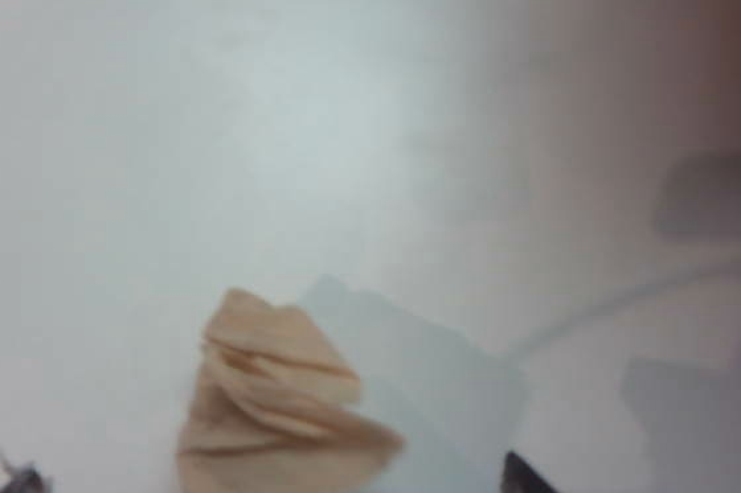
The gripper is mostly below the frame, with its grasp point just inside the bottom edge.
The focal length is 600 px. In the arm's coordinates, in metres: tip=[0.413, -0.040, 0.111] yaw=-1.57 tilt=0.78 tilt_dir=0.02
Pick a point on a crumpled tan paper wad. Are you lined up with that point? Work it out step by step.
Crumpled tan paper wad: at (279, 432)
Going straight down, the gripper lands at: (287, 465)
Offset right in the picture ≈ -0.002 m
Offset up in the picture ≈ 0.006 m
Picture right, in the arm's axes = (cos(yaw), sin(yaw)) = (cos(-1.57), sin(-1.57)) = (0.001, -1.000)
Picture up, in the arm's axes = (-sin(yaw), cos(yaw)) = (1.000, 0.001)
Move = offset right × picture right + offset up × picture up = -0.002 × (0.001, -1.000) + 0.006 × (1.000, 0.001) = (0.006, 0.002) m
Target = tip + move = (0.413, -0.040) + (0.006, 0.002) = (0.419, -0.038) m
Distance to move = √(0.006² + 0.002²) = 0.006 m
Lined up (within 0.02 m)? 0.006 < 0.02, so yes
